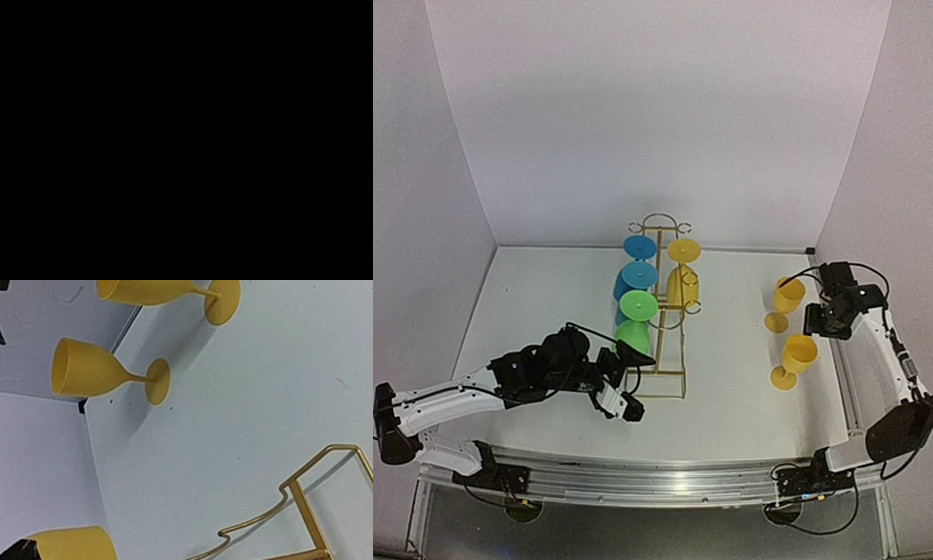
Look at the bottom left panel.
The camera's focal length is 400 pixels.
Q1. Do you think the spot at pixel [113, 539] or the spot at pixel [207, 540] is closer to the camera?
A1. the spot at pixel [207, 540]

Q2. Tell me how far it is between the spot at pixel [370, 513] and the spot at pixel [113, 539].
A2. 53.5 centimetres

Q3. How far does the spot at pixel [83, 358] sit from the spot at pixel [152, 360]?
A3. 15.7 centimetres

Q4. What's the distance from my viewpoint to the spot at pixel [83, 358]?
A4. 53.2 centimetres

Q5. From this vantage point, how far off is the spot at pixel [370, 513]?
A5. 32.7 centimetres

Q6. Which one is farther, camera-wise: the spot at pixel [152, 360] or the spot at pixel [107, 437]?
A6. the spot at pixel [107, 437]

